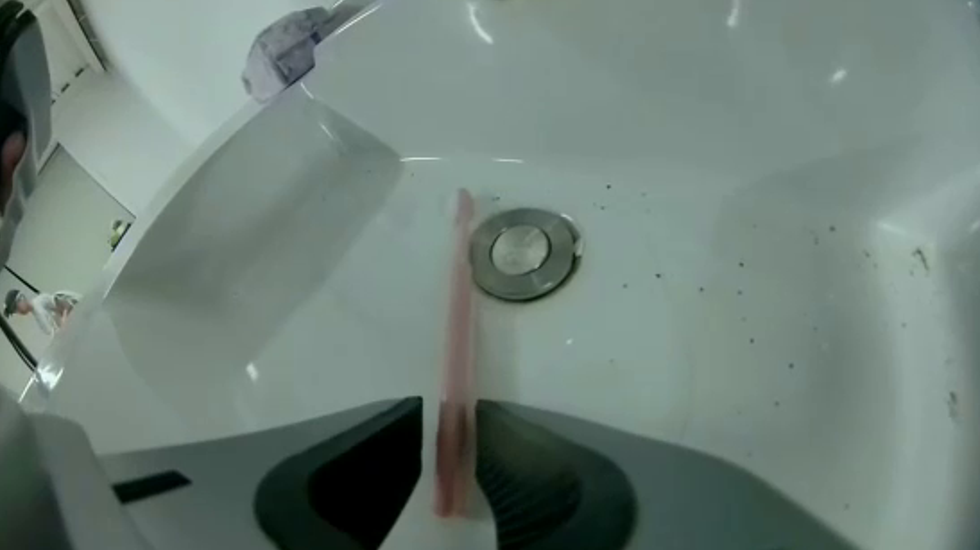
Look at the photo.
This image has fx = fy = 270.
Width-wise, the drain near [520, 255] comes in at 6.0 cm.
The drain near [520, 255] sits 14.7 cm from the camera.
